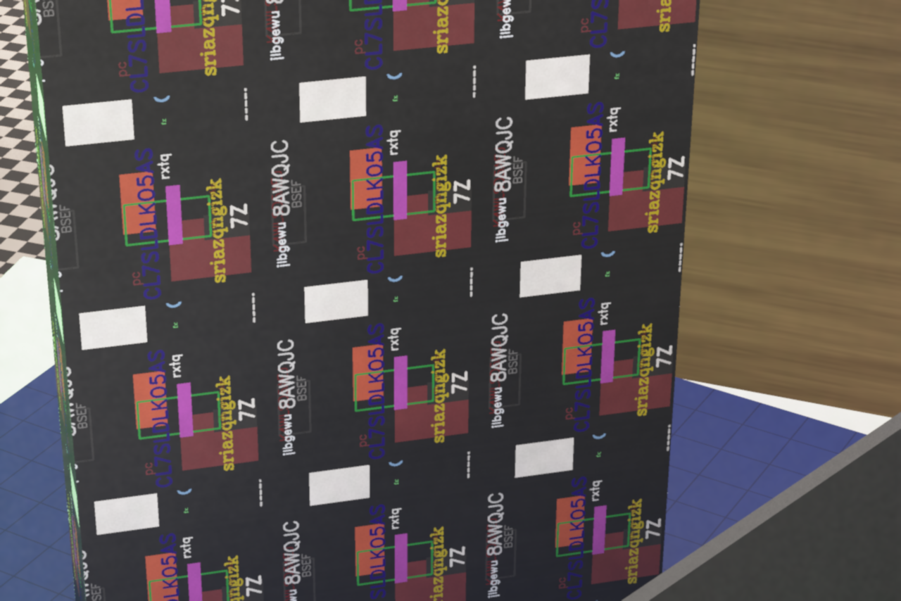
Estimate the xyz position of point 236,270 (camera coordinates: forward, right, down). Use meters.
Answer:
(0.736, -0.066, -0.009)

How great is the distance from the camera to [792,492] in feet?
2.152

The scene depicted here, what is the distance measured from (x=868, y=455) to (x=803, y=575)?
3.8 cm

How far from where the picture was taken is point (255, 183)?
723mm

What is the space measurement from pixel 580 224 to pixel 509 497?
4.10 inches

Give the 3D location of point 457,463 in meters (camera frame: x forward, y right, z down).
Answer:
(0.793, 0.002, 0.054)

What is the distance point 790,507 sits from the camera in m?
0.652

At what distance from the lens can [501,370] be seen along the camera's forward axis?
0.779 metres

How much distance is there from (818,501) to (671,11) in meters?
0.162

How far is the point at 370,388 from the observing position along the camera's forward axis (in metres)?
0.770

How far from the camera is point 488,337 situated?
77.1 centimetres

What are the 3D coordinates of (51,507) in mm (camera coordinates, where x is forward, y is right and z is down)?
(940, -156, 81)

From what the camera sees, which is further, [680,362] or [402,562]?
[680,362]

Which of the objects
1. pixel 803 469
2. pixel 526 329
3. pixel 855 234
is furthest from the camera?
pixel 855 234

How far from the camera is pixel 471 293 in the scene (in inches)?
29.99

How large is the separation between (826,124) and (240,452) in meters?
0.553

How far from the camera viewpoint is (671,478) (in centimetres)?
96.1

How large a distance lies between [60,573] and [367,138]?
10.37 inches

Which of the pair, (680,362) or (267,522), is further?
(680,362)

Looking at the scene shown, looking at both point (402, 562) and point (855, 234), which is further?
point (855, 234)

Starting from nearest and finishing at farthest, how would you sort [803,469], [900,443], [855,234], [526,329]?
[900,443], [526,329], [803,469], [855,234]

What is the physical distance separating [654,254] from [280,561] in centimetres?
16.1

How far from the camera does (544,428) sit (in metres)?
0.795
